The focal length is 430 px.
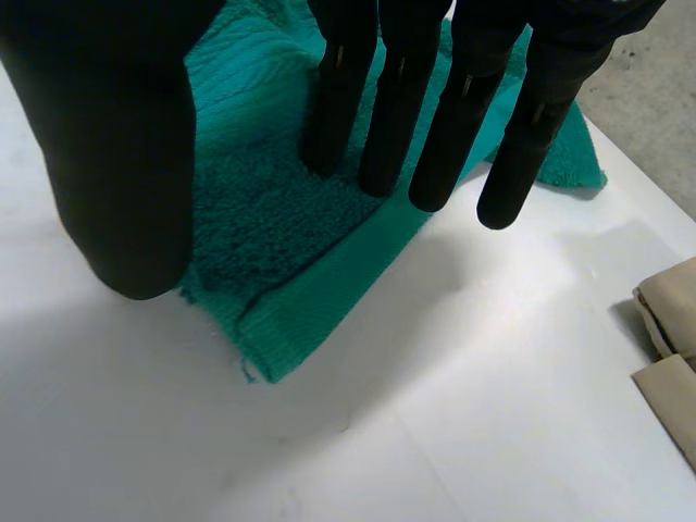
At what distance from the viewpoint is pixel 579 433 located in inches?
5.86

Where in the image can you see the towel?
[262,218]

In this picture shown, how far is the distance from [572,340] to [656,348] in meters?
0.069

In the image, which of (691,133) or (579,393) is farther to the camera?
(691,133)

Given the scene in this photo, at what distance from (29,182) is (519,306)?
0.174 meters

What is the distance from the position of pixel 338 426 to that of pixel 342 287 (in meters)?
0.040

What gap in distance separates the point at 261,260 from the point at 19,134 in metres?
0.072

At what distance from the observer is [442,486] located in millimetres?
109

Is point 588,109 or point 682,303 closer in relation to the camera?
point 682,303

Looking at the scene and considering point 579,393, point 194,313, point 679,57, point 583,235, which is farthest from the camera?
point 679,57

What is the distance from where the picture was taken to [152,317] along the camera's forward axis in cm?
9.9

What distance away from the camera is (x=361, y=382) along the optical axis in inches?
4.61

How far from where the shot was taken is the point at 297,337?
11.1 cm

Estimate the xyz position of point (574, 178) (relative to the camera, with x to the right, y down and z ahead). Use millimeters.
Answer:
(160, -55, 295)

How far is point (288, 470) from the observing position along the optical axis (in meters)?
0.093

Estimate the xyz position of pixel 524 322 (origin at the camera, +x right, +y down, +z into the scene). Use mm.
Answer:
(74, 27, 175)

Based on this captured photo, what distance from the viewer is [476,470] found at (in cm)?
11.7

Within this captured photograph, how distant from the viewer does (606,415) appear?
0.163 metres
